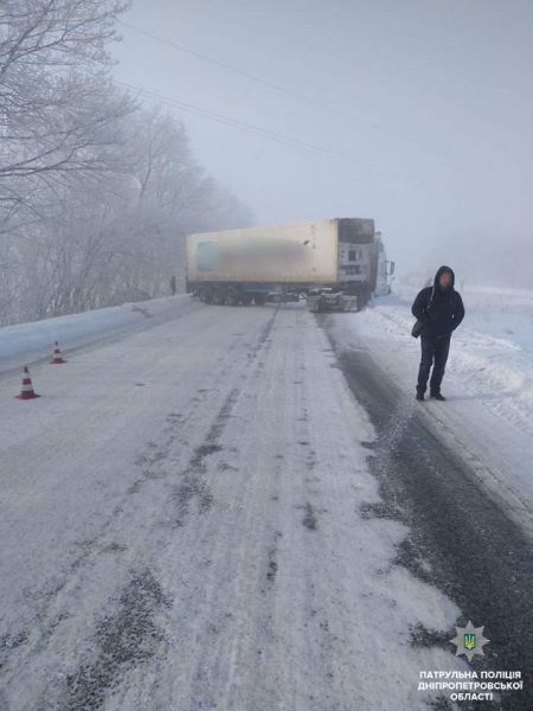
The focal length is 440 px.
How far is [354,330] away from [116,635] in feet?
40.7

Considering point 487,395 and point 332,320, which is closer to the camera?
point 487,395

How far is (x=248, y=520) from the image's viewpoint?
10.5ft

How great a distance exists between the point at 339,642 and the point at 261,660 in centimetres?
39

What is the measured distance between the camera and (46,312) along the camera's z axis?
23.5m

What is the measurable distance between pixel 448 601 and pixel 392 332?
1114 centimetres

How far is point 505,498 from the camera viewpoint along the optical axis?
3.58 m

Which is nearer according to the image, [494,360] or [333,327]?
[494,360]

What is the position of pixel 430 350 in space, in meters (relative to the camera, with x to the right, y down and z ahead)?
(2.37, -0.08, 6.41)

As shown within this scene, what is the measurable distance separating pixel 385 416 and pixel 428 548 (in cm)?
281

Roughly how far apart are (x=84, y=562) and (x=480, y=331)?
13861mm

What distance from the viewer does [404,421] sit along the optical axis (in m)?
5.50

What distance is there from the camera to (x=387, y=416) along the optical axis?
5.66 m

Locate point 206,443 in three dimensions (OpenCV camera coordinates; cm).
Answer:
(-62, 92, 464)

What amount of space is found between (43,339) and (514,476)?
11110mm

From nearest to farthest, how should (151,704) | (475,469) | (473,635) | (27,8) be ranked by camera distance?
(151,704)
(473,635)
(475,469)
(27,8)

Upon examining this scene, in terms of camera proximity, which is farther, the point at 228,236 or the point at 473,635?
the point at 228,236

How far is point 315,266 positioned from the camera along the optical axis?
1916 cm

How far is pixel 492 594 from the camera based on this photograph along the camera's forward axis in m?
2.51

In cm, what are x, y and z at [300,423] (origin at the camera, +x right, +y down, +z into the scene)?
(40, 81, 526)

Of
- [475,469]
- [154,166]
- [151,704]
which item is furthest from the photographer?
[154,166]

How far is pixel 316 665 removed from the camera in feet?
6.72

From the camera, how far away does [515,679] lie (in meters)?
1.99
